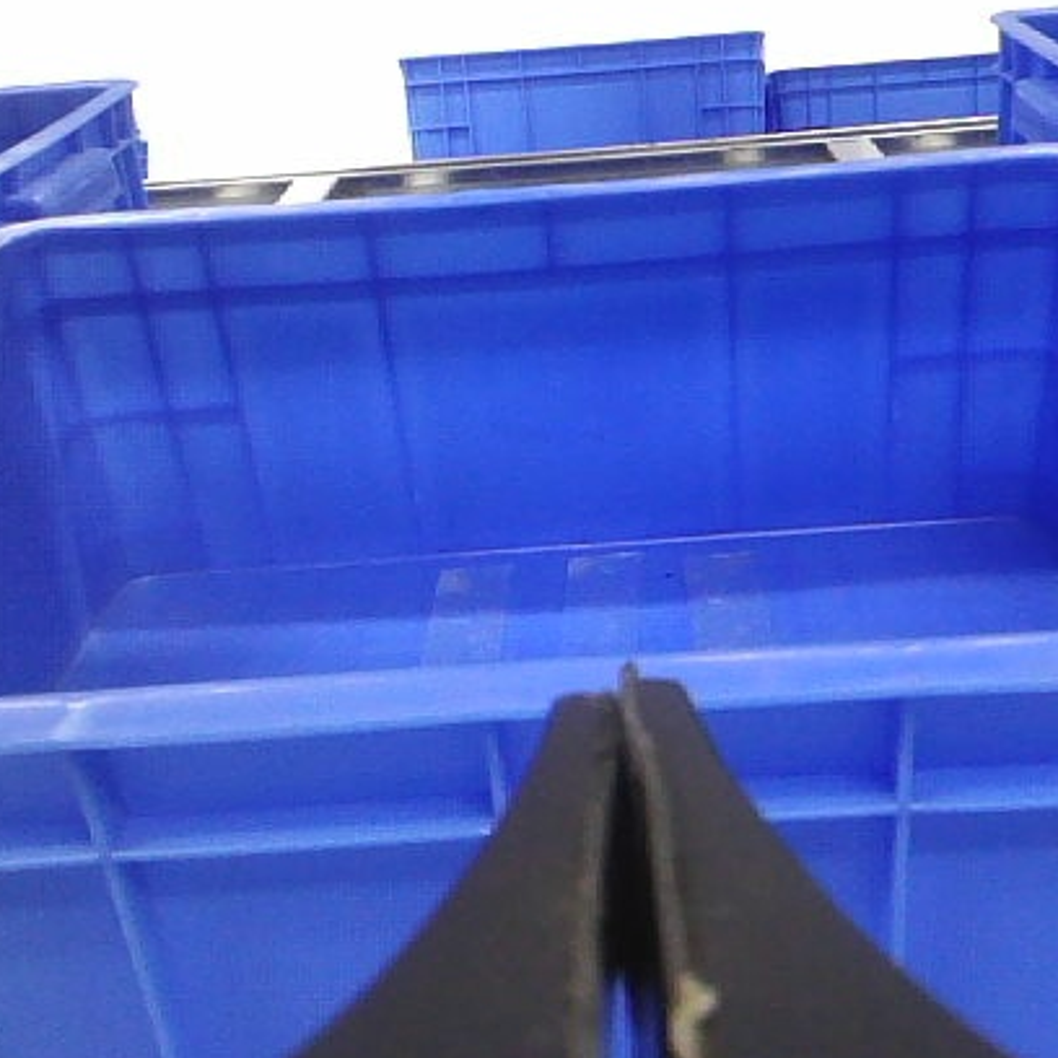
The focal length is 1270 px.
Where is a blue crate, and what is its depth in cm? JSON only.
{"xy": [693, 86], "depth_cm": 151.8}
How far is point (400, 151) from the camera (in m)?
1.637
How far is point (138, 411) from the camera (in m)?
0.524
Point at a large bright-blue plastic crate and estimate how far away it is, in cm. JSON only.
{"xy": [208, 540], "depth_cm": 55.0}
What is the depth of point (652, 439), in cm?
53.2
